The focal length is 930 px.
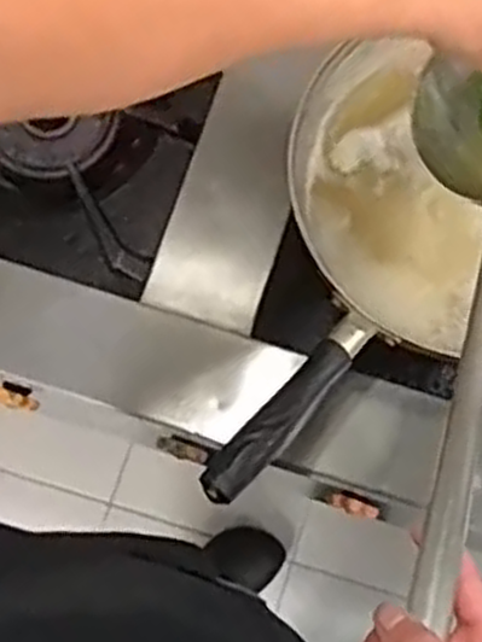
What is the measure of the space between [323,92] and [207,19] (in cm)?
33.8

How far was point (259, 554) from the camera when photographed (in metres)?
1.362

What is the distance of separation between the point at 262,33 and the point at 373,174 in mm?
335

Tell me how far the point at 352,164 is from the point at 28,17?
0.418m

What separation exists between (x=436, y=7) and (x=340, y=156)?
29.4cm

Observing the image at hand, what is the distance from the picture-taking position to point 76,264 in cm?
76.6

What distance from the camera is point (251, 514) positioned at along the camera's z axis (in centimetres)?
142.8

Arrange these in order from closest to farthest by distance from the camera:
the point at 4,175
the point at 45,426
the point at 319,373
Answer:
1. the point at 319,373
2. the point at 4,175
3. the point at 45,426

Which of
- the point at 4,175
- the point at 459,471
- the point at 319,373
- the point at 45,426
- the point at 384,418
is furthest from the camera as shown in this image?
the point at 45,426

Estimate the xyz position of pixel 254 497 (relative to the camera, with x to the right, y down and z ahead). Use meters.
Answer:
(0.021, 0.276, 1.431)

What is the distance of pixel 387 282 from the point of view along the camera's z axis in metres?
0.683

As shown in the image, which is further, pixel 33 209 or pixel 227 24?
pixel 33 209

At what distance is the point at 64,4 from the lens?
351 mm

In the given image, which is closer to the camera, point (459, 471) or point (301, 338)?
point (459, 471)

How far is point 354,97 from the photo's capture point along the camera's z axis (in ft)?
2.398

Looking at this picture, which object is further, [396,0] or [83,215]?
[83,215]

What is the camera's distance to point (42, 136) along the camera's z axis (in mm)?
853

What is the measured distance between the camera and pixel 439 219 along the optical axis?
2.248ft

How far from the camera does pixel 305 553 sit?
54.14 inches

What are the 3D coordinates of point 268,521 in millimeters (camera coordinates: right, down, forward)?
(43, 309, 1410)

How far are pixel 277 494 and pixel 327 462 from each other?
0.709 meters

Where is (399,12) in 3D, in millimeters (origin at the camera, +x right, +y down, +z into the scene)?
(73, -141, 431)

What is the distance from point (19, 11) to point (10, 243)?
1.459ft
